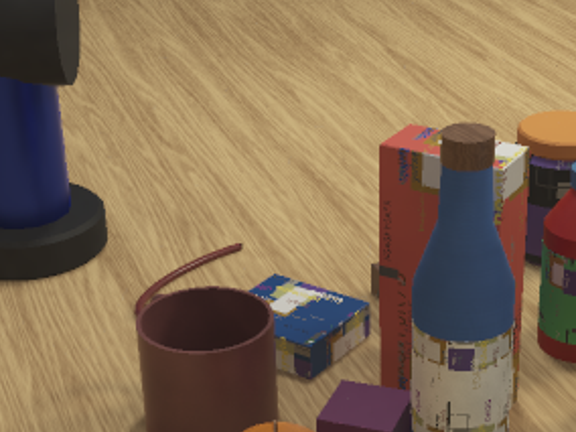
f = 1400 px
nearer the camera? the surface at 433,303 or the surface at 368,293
surface at 433,303
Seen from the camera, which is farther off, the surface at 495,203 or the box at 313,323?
box at 313,323
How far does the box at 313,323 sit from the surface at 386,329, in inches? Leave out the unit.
3.1
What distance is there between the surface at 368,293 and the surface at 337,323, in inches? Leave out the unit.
4.1
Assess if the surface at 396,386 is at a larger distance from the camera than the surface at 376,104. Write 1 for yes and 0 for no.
0
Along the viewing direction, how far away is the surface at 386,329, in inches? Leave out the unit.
36.8
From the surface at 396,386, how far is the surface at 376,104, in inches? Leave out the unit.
22.7
